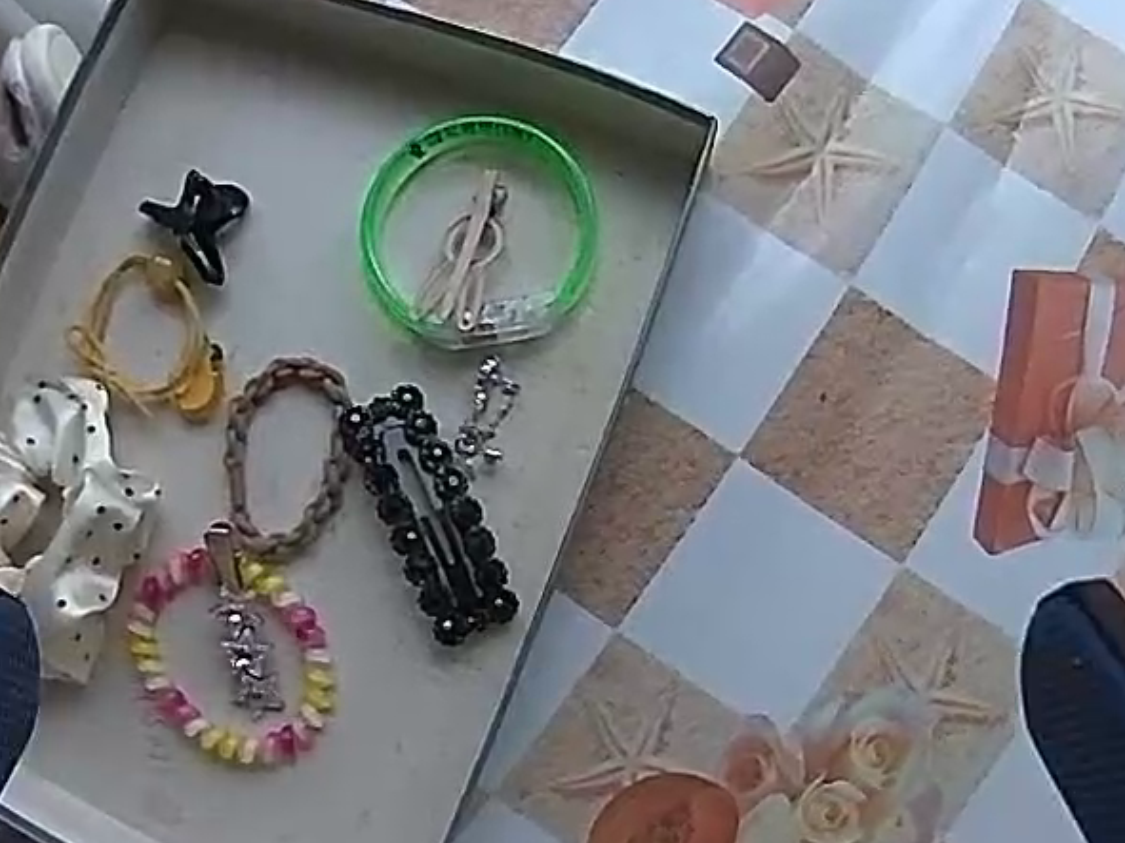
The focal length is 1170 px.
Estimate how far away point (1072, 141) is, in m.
0.376
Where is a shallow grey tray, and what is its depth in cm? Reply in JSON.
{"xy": [267, 84], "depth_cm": 40.8}
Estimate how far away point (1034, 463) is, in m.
0.351
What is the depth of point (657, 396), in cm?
37.1
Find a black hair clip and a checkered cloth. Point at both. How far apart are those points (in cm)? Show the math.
Black hair clip: pixel (425, 505), depth: about 35.7 cm
Checkered cloth: pixel (1091, 246), depth: about 36.6 cm
Difference across the image: about 23.8 cm
Depth difference = 36.6 - 35.7 = 0.9 cm
Distance = sqrt(difference across the image^2 + depth difference^2) = sqrt(23.8^2 + 0.9^2) = 23.8 cm
